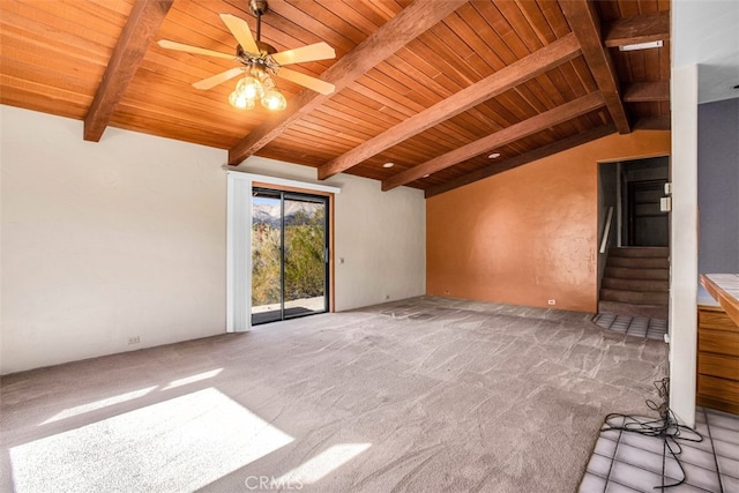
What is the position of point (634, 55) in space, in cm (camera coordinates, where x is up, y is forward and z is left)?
(216, 364, -301)

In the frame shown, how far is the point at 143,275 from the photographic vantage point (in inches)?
158

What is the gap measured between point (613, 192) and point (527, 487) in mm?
8089

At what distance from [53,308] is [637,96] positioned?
7.50 m

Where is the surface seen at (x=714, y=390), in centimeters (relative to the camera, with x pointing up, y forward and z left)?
(-107, 238, -256)

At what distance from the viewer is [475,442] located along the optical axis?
207 cm

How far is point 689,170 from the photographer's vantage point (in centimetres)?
210

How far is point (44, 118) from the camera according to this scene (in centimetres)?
340

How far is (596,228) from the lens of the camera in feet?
19.7

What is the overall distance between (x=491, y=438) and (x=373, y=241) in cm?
515

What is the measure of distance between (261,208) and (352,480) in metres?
4.46

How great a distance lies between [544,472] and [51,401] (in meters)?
3.71

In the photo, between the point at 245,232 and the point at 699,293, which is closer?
the point at 699,293

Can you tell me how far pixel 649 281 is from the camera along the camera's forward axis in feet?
19.9

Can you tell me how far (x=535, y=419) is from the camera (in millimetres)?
2336

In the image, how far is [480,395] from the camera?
2.73 m

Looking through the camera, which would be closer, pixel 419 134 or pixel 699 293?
pixel 699 293

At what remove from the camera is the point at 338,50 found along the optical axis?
10.0 feet

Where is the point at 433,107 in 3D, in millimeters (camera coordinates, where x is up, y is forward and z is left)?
(1813, 4195, -839)

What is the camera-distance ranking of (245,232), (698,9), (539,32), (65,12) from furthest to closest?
(245,232), (539,32), (65,12), (698,9)

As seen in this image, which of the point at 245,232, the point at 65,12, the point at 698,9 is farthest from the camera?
the point at 245,232

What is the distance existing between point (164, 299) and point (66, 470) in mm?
2596
